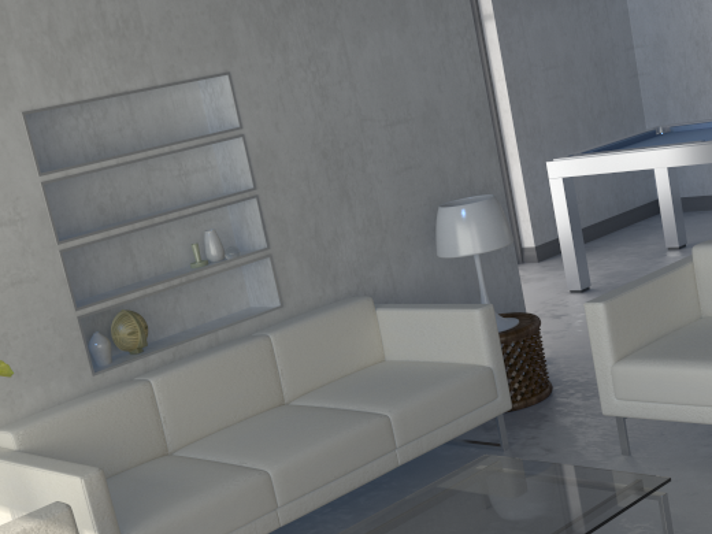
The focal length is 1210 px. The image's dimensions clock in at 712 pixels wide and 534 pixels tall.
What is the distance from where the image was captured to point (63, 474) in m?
3.65

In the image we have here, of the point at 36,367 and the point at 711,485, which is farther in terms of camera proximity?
the point at 36,367

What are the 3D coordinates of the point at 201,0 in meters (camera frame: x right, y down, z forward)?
(-0.61, -1.05, 4.90)

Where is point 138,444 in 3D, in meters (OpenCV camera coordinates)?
(-0.79, 0.64, 4.38)

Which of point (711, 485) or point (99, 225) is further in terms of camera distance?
point (99, 225)

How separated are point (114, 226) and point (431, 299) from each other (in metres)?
1.71

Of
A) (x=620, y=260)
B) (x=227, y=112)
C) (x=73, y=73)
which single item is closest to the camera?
(x=73, y=73)

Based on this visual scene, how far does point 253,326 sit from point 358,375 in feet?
1.57

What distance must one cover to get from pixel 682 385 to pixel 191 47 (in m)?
2.29

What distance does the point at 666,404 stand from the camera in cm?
427

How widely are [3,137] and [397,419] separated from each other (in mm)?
1717

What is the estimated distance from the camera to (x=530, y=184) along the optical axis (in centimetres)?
870

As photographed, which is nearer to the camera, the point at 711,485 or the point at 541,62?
the point at 711,485

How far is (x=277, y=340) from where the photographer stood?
4809 millimetres

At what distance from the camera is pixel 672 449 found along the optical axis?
444 centimetres

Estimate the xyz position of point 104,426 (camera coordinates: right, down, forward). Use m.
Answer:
(-0.89, 0.57, 4.28)

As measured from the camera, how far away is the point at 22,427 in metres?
4.10

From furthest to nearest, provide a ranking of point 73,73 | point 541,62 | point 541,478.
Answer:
point 541,62, point 73,73, point 541,478

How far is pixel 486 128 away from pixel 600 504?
278cm

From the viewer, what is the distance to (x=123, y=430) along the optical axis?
4.33 m

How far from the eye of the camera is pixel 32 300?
14.4 feet

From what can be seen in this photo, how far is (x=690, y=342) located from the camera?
14.4ft

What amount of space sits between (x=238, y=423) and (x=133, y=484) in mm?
616
